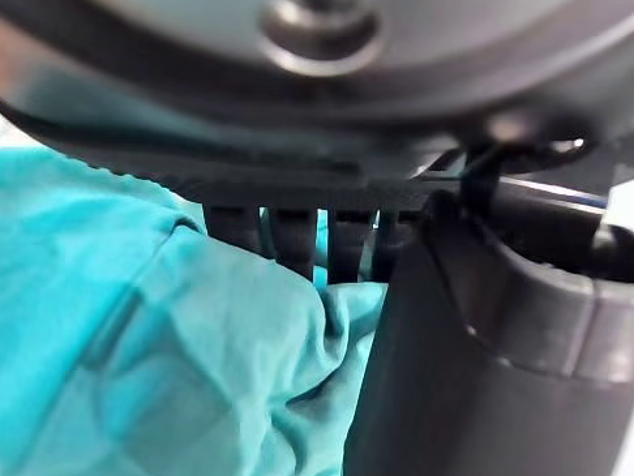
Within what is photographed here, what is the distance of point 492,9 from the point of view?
0.132 feet

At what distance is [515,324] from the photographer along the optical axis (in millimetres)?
42

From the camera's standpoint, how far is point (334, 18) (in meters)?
0.042

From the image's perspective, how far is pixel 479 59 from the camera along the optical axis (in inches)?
1.68

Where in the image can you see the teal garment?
(93, 382)

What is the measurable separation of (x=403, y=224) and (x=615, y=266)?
0.047 m

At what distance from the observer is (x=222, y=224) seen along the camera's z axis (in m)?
0.096

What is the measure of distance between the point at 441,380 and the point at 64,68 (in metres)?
0.057

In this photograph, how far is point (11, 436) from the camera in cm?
8.9

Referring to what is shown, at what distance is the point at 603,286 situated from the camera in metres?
0.041

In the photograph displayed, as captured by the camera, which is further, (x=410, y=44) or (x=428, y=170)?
(x=428, y=170)

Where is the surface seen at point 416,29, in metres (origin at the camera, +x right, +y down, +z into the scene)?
(0.010, -0.021, 0.042)

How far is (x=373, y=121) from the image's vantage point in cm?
4.7

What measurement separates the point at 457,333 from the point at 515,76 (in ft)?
0.096

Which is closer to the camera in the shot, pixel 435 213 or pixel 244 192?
pixel 435 213

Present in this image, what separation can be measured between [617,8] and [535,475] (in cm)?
5.3

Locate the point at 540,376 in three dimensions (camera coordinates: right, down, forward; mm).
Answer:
(25, 15, 41)
